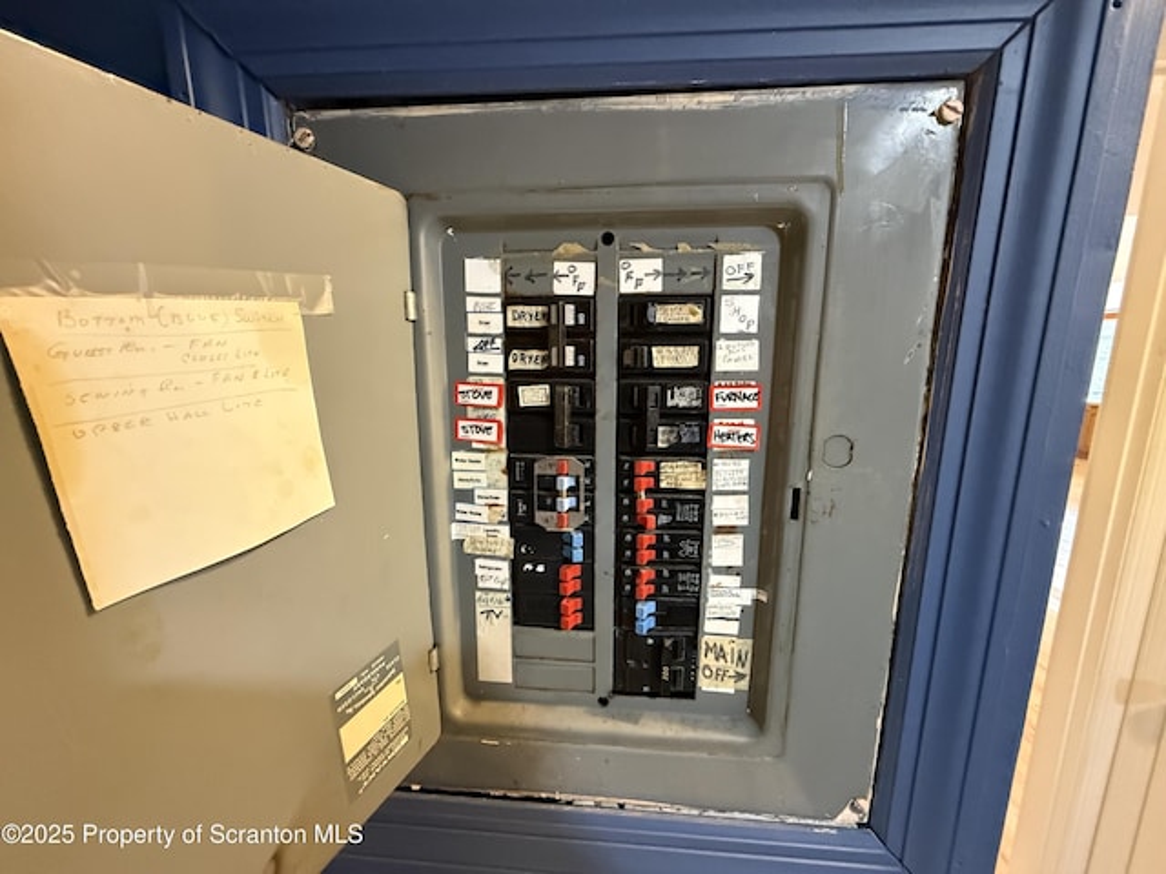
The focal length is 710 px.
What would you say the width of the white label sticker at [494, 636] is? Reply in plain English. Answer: Around 2.3cm across.
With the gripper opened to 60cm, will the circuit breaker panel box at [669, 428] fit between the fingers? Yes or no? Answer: yes
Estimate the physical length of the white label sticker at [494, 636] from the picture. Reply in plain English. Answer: It's about 6.6cm long.
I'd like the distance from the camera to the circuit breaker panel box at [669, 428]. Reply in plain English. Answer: Maybe 47.4cm.
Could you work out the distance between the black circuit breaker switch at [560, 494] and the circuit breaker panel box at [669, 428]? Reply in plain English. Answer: Close to 8.8cm.
